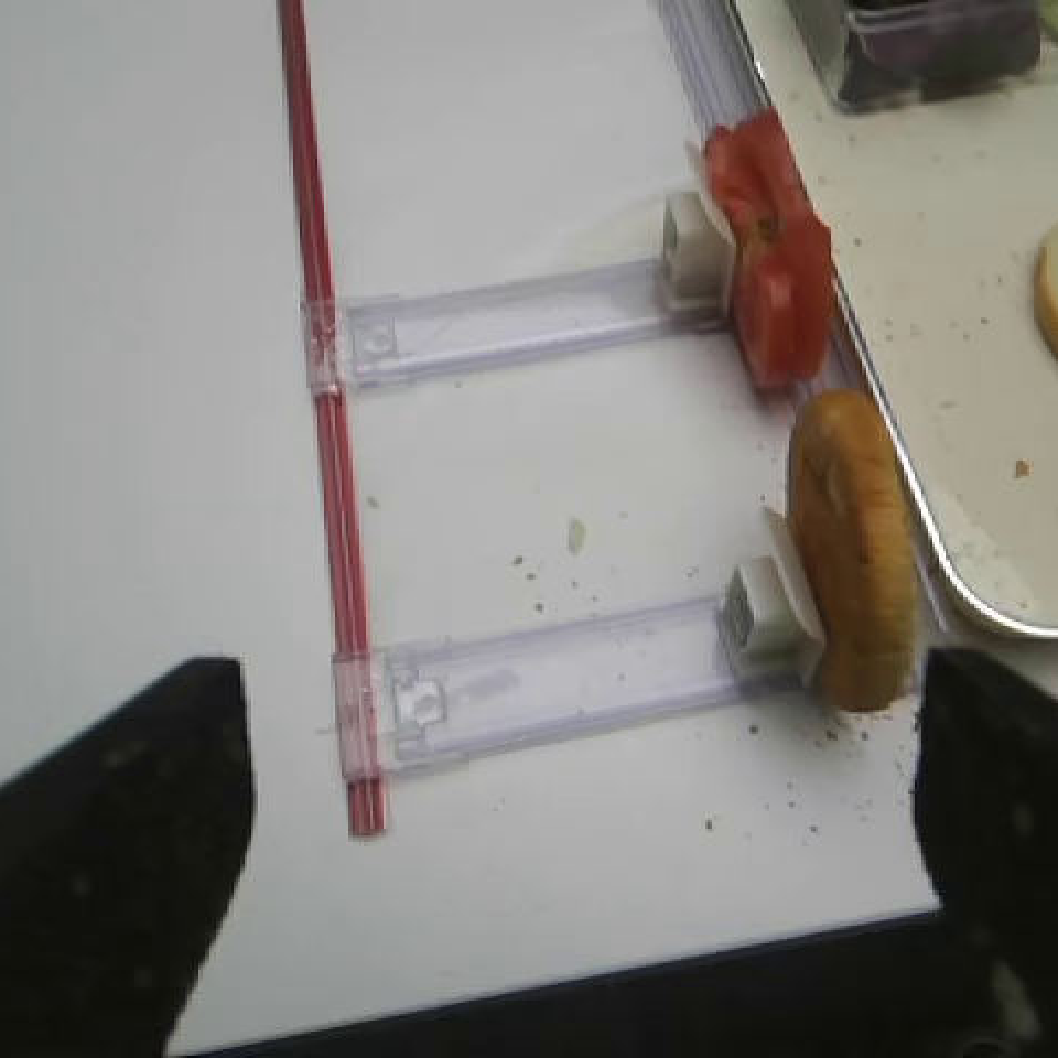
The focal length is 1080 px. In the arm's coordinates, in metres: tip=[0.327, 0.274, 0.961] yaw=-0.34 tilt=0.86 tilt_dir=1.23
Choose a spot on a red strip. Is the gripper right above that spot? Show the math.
Red strip: pixel (333, 424)
Spot straight below the gripper: (572, 927)
Error right in the picture ≈ -0.083 m
Error up in the picture ≈ 0.167 m
Picture right, in the arm's axes = (cos(yaw), sin(yaw)) = (cos(-0.34), sin(-0.34)) = (0.943, -0.333)
Picture up, in the arm's axes = (-sin(yaw), cos(yaw)) = (0.333, 0.943)
Move = error right × picture right + error up × picture up = -0.083 × (0.943, -0.333) + 0.167 × (0.333, 0.943) = (-0.023, 0.185) m
Target = tip + move = (0.327, 0.274) + (-0.023, 0.185) = (0.304, 0.459) m
Distance to move = √((-0.023)² + 0.185²) = 0.186 m
Lined up (within 0.02 m)? 0.186 ≥ 0.02, so no
